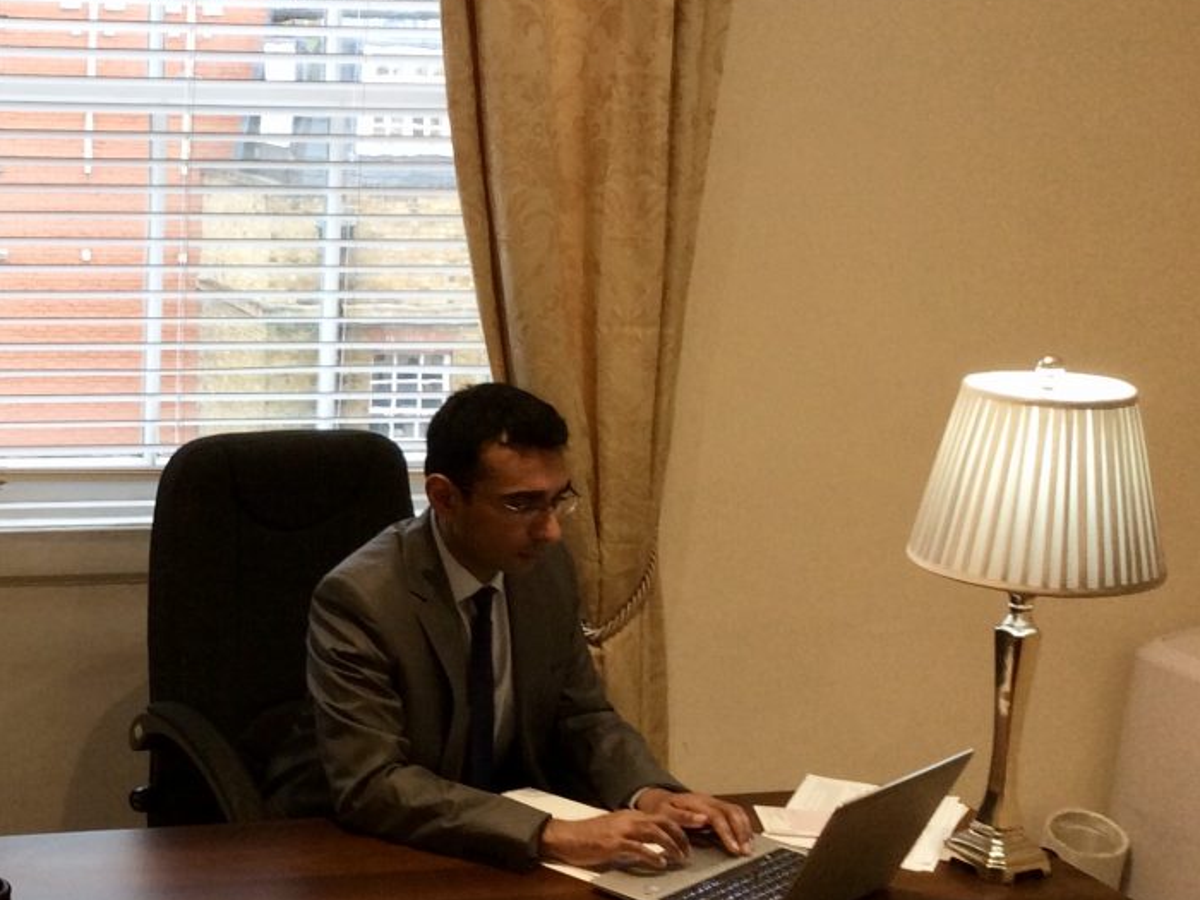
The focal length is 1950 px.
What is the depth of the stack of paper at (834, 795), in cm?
256.2
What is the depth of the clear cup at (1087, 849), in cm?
362.9
